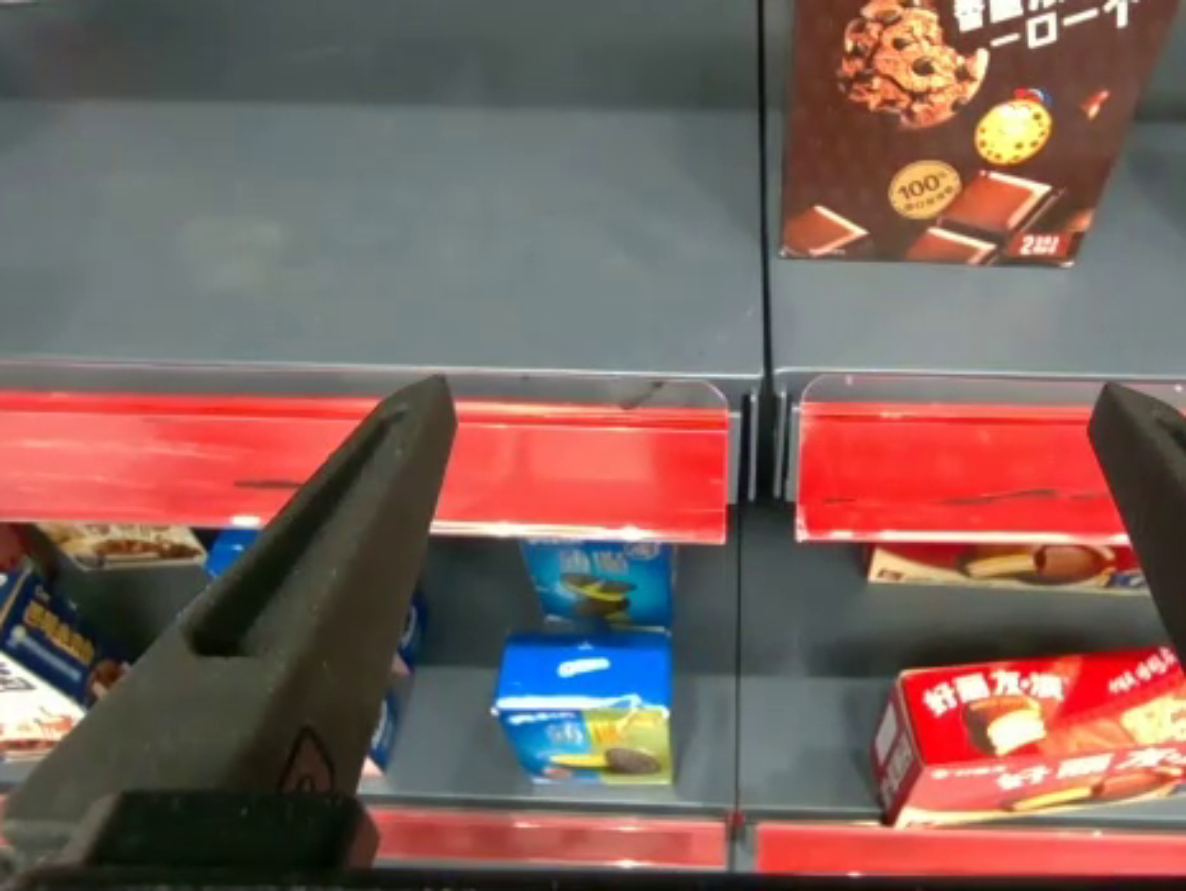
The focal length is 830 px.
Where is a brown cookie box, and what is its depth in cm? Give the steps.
Pixel: (965, 115)
Opposite edges: (788, 111), (1129, 121)
Span in the image = √((1129 - 788)² + (121 - 111)²) = 341 px
Actual span ≈ 8.0 cm
Distance from the camera = focal length × actual span / span in the image = 830 × 8.0 / 341 = 19.5 cm
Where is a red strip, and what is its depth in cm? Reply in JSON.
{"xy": [1026, 472], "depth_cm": 20.5}
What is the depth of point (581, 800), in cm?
50.5
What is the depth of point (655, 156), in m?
0.266
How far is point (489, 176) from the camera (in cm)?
26.2
